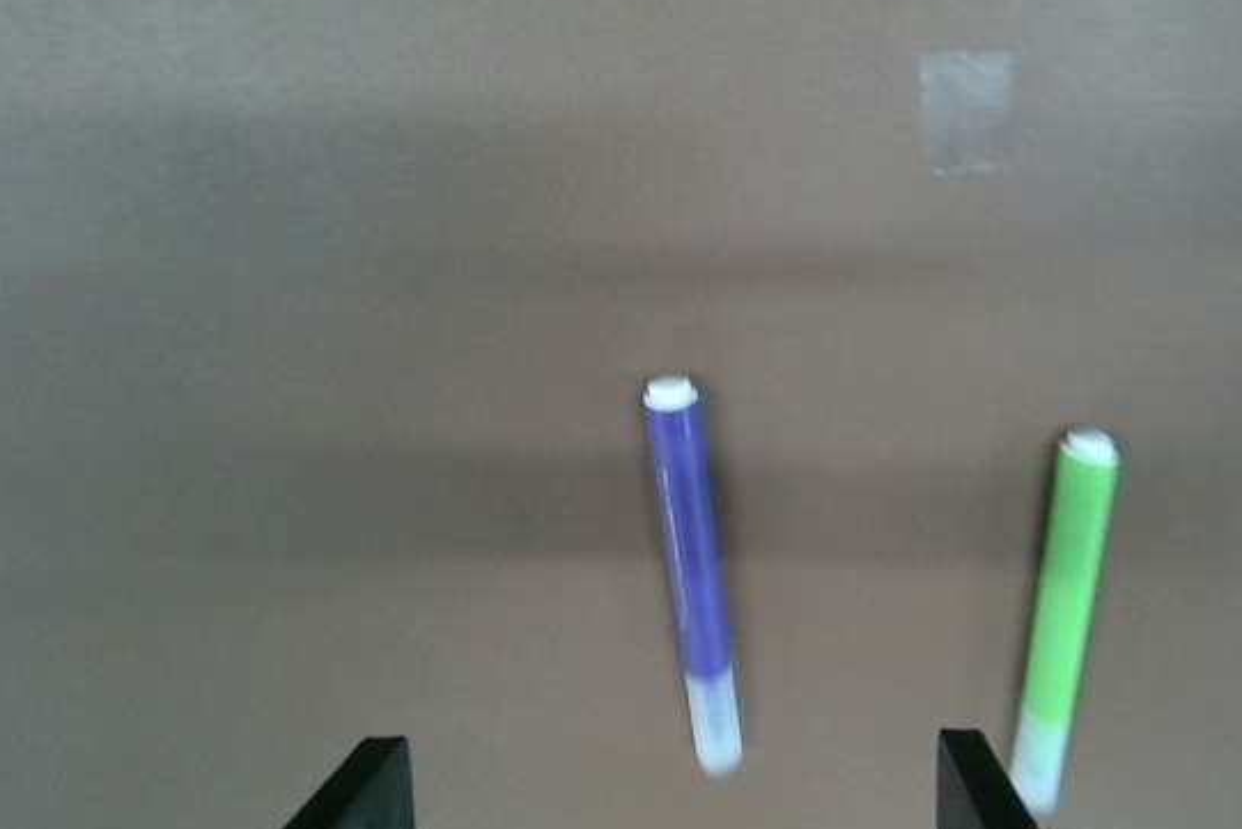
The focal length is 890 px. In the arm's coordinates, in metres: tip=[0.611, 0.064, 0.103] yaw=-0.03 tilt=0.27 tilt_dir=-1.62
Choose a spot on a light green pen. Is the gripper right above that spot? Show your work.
Light green pen: at (1087, 462)
Spot straight below the gripper: (700, 503)
Offset right in the image ≈ 0.113 m
Offset up in the image ≈ 0.011 m
Image right, in the arm's axes = (cos(yaw), sin(yaw)) = (cos(-0.03), sin(-0.03)) = (1.000, -0.030)
Image up, in the arm's axes = (-sin(yaw), cos(yaw)) = (0.030, 1.000)
Move = offset right · image right + offset up · image up = 0.113 · (1.000, -0.030) + 0.011 · (0.030, 1.000) = (0.113, 0.008) m
Target = tip + move = (0.611, 0.064) + (0.113, 0.008) = (0.724, 0.072) m
Length of the move = √(0.113² + 0.008²) = 0.113 m
Lined up (within 0.02 m)? 0.113 ≥ 0.02, so no
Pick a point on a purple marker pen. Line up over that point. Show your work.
Purple marker pen: at (673, 414)
Spot straight below the gripper: (700, 503)
Offset right in the image ≈ -0.006 m
Offset up in the image ≈ 0.029 m
Image right, in the arm's axes = (cos(yaw), sin(yaw)) = (cos(-0.03), sin(-0.03)) = (1.000, -0.030)
Image up, in the arm's axes = (-sin(yaw), cos(yaw)) = (0.030, 1.000)
Move = offset right · image right + offset up · image up = -0.006 · (1.000, -0.030) + 0.029 · (0.030, 1.000) = (-0.005, 0.029) m
Target = tip + move = (0.611, 0.064) + (-0.005, 0.029) = (0.606, 0.093) m
Length of the move = √((-0.005)² + 0.029²) = 0.029 m
Already lined up (within 0.02 m)? 0.029 ≥ 0.02, so no
